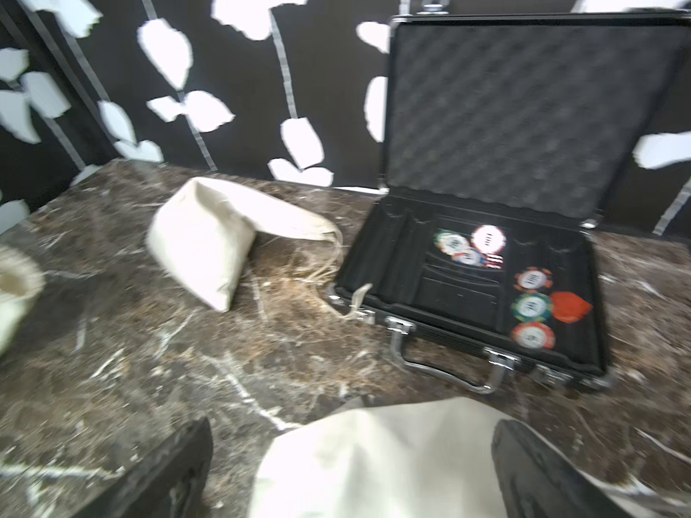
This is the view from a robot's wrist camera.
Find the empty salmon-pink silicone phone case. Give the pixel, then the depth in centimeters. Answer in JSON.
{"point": null, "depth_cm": null}
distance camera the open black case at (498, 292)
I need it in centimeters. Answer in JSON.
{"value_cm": 35.9}
